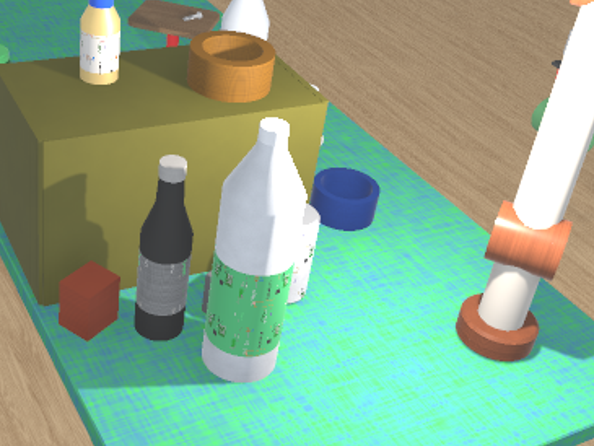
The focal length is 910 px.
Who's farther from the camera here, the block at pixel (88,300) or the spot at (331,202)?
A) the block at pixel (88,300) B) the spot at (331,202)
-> B
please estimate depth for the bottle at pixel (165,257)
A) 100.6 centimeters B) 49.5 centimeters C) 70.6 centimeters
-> A
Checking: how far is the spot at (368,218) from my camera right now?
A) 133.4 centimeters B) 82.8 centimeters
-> A
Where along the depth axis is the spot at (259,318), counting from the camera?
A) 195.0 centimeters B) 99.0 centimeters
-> B
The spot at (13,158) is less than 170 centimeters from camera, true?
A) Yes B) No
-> A
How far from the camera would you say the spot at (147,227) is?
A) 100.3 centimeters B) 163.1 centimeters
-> A
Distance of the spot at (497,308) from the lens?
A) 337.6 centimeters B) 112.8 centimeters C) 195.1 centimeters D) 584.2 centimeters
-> B
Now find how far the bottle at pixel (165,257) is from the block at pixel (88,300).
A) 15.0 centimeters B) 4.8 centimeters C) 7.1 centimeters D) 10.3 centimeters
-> D
